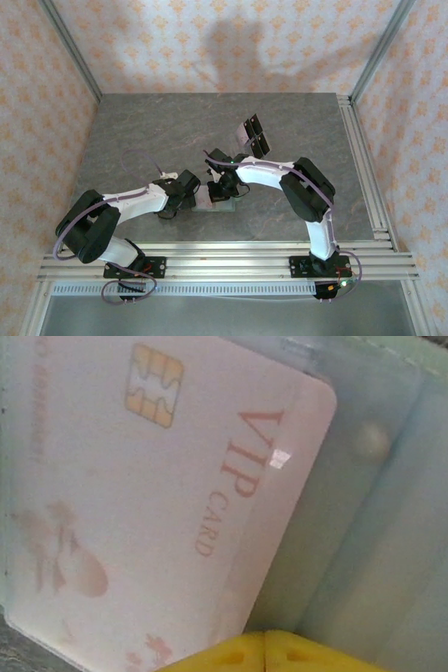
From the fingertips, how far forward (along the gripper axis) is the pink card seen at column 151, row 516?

1.2 cm.

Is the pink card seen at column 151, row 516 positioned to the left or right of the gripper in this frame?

Left.

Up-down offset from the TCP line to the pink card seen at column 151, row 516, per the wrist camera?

Up by 2.4 cm.

